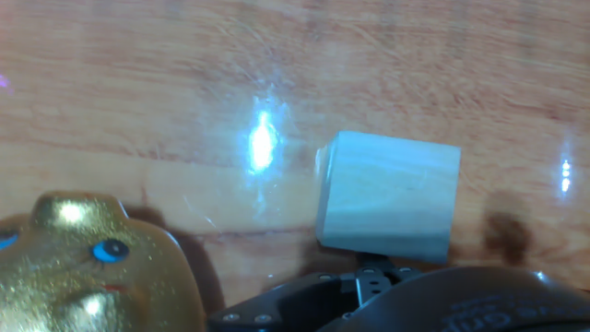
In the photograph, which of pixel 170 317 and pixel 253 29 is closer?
pixel 170 317

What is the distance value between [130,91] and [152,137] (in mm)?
32

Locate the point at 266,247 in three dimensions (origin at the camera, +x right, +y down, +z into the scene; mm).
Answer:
(-21, 49, 256)

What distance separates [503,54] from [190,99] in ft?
0.660

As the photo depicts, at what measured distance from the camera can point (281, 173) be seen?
0.850 ft

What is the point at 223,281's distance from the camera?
0.254m

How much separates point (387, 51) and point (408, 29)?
0.064ft

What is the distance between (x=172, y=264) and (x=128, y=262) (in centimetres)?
2.1

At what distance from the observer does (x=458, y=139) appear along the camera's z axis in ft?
0.865

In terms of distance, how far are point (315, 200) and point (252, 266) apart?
56 millimetres

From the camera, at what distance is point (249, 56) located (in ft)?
0.863

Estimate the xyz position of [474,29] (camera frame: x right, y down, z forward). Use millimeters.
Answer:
(111, -88, 269)

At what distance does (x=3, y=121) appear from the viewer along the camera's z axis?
10.10 inches

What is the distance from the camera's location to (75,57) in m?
0.260

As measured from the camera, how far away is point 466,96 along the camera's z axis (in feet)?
0.871

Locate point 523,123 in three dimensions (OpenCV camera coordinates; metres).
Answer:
(0.141, -0.028, 0.265)

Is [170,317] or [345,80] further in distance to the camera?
[345,80]

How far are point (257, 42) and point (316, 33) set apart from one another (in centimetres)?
3.8

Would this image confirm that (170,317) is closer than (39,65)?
Yes

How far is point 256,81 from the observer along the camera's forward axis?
262 millimetres

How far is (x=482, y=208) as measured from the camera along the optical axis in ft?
0.858
